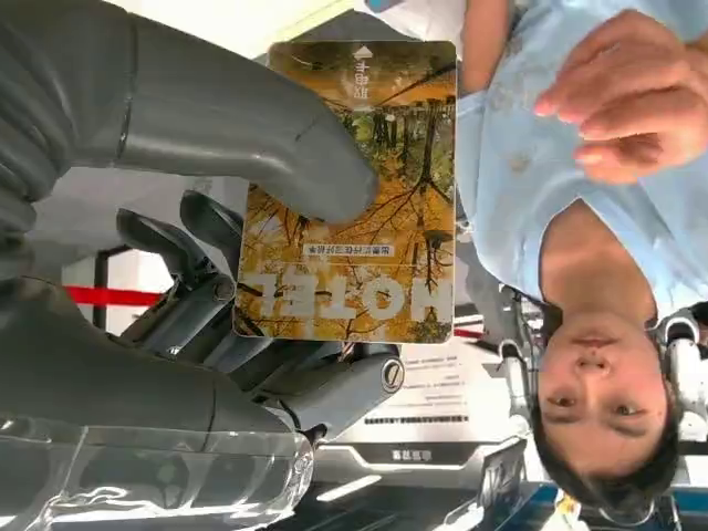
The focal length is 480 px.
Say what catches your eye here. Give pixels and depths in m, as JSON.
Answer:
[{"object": "card", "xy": [403, 210], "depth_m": 0.125}]

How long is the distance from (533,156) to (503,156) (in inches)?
1.86

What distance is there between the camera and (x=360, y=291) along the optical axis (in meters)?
0.12

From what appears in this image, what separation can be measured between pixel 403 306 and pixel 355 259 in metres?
0.02

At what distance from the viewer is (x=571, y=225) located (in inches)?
24.74

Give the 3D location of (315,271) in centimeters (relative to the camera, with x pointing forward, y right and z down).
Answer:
(12.7, -1.0, 0.2)

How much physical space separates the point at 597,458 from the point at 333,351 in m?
0.54

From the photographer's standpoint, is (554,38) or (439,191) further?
(554,38)

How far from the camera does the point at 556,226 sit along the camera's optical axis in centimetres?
64.4

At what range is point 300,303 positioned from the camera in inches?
4.95

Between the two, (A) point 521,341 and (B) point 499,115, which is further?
(A) point 521,341

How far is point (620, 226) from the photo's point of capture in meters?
0.59

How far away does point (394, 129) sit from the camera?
0.13 meters

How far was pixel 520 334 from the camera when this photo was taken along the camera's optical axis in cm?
187.1

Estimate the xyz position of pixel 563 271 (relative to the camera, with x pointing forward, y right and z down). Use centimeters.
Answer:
(63.6, 28.2, 0.8)

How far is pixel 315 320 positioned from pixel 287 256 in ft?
0.06

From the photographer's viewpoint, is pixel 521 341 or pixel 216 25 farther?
pixel 521 341

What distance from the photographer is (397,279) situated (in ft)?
0.41
